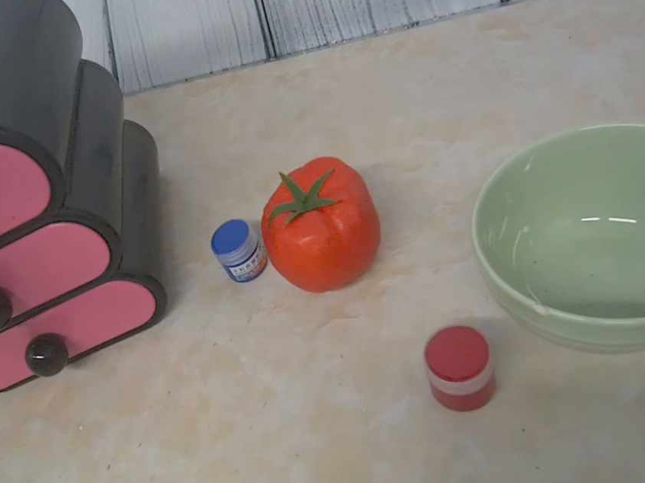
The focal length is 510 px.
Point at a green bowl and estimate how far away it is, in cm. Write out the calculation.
Location: (623, 219)
Opposite edges: (613, 125), (634, 350)
Apparent size = √((634 − 613)² + (350 − 125)²) = 226 px
Real size ≈ 10.9 cm
Depth = focal length × real size / apparent size = 510 × 10.9 / 226 = 24.6 cm
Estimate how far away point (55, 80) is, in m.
0.341
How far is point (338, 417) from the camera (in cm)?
30.0
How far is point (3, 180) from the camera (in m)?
0.298
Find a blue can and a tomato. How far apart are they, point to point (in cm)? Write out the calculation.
Blue can: at (236, 244), depth ≈ 36.8 cm
Tomato: at (318, 222), depth ≈ 30.5 cm
Offset in the image plane ≈ 5.2 cm
Depth offset = 36.8 − 30.5 = 6.3 cm
Distance = √(offset in the image plane² + depth offset²) = √(5.2² + 6.3²) = 8.2 cm
